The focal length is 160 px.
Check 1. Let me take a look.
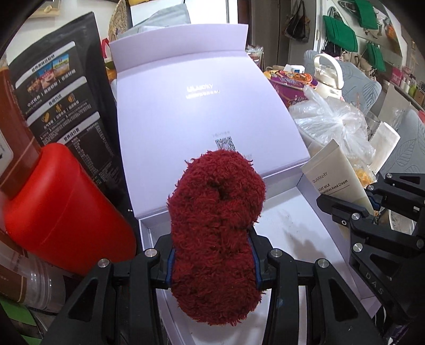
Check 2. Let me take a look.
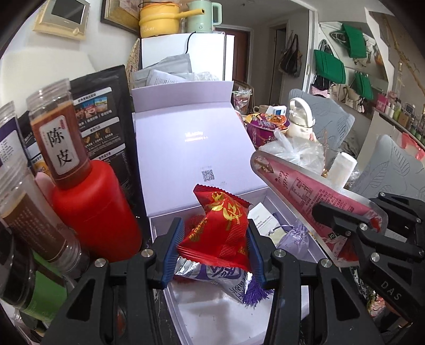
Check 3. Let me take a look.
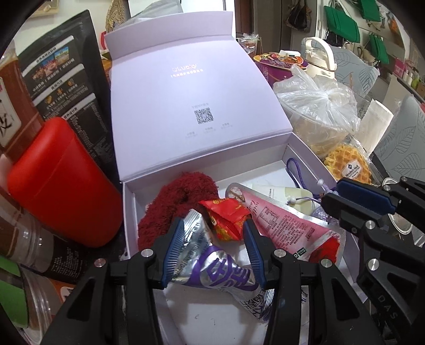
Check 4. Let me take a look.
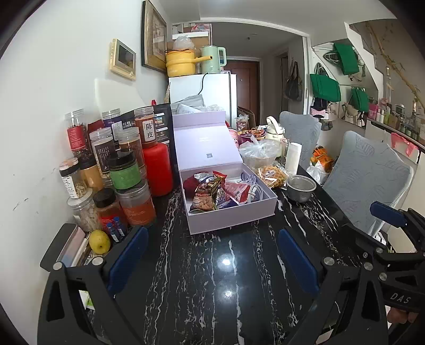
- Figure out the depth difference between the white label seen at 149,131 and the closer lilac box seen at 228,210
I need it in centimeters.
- by 6.9 cm
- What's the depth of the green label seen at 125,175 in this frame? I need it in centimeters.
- The green label seen at 125,175 sits about 31.4 cm away.
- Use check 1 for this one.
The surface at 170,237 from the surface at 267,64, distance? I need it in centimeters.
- I get 341.8 cm.
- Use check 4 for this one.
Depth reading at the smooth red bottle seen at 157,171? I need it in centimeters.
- 45.4 cm, roughly.
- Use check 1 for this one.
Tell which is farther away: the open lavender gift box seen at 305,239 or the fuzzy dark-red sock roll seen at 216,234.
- The open lavender gift box sits farther back.
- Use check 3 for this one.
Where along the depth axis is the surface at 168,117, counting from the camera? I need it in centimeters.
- Depth: 17.4 cm.
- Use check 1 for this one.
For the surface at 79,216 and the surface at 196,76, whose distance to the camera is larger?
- The surface at 196,76 is more distant.
